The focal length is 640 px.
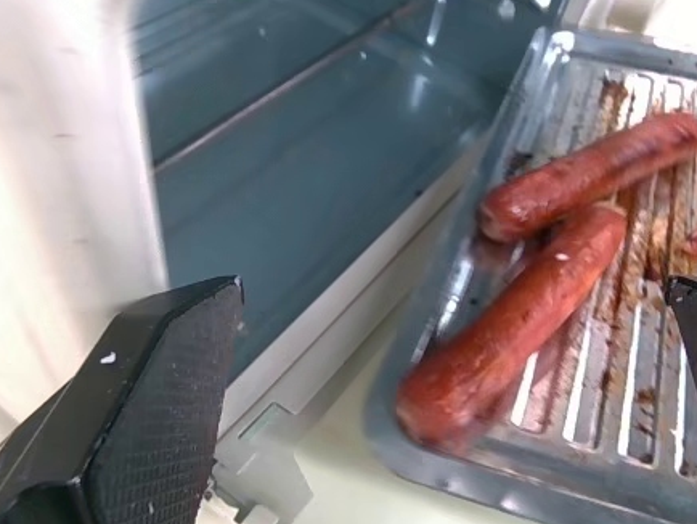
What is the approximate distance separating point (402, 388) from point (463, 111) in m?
0.200

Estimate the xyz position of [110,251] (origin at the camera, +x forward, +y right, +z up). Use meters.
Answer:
(0.091, -0.033, 0.002)

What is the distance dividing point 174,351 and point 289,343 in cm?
12.4

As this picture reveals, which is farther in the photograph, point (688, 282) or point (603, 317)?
point (603, 317)

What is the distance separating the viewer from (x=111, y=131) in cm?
8.1

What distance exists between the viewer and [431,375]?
0.161 m

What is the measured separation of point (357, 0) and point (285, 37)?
0.046m

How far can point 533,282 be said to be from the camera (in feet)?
0.576

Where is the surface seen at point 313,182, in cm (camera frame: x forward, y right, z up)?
(27.4, -1.4, 3.4)

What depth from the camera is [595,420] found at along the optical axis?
0.544ft

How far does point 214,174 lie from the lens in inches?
10.43

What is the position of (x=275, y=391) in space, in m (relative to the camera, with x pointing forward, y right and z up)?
(0.203, -0.023, -0.041)

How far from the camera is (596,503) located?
147 mm

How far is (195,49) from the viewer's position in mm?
310

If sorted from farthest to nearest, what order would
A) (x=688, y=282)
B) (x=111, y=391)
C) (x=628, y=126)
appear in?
1. (x=628, y=126)
2. (x=688, y=282)
3. (x=111, y=391)

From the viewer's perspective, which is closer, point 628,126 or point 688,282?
point 688,282

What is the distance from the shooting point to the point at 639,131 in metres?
0.225

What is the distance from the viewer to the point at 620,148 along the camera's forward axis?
0.218 m

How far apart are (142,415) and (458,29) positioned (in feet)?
0.974

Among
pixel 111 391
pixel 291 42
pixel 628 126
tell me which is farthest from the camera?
pixel 291 42

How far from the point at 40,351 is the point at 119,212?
0.043 m

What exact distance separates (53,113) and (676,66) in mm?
282

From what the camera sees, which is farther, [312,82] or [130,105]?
[312,82]
